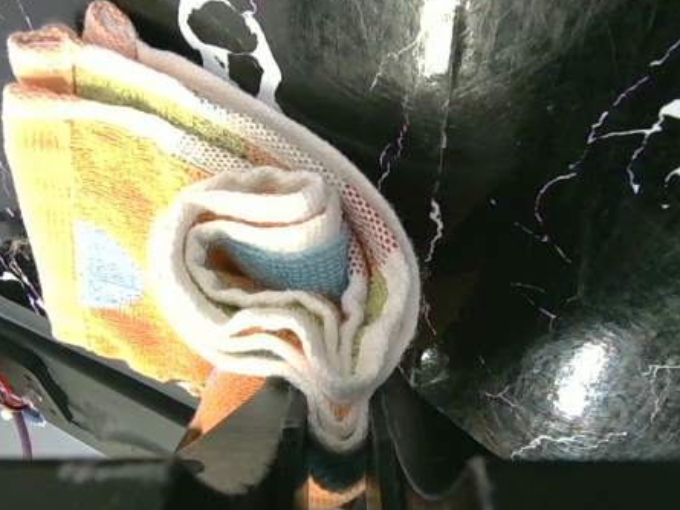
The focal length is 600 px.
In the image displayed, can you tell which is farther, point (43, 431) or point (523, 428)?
point (43, 431)

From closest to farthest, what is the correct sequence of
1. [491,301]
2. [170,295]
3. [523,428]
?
[170,295] < [491,301] < [523,428]

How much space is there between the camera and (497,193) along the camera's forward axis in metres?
0.122

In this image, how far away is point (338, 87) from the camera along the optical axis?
0.125m

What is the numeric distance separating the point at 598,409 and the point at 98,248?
14.3 cm

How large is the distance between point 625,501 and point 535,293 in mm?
107

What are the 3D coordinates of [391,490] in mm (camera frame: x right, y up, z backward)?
(5, -24, -60)

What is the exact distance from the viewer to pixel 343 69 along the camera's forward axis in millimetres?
121

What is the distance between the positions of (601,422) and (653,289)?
4.9 centimetres

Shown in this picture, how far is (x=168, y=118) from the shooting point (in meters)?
0.135

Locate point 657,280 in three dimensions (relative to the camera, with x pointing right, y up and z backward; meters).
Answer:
(0.062, -0.005, -0.116)

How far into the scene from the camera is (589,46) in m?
0.095

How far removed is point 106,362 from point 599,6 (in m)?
0.312

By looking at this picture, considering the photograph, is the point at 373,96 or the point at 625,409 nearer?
the point at 373,96

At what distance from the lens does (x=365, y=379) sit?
0.360 feet

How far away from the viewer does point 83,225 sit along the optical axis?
0.550 ft

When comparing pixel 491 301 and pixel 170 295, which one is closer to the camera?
pixel 170 295

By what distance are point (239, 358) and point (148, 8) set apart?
81 millimetres

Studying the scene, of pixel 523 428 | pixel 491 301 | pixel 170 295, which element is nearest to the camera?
pixel 170 295

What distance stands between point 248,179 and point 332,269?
25 mm

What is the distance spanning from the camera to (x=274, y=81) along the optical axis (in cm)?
13.2

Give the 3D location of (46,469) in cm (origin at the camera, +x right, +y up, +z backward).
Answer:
(-1.7, -1.2, -3.4)

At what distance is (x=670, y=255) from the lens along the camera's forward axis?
0.367 ft
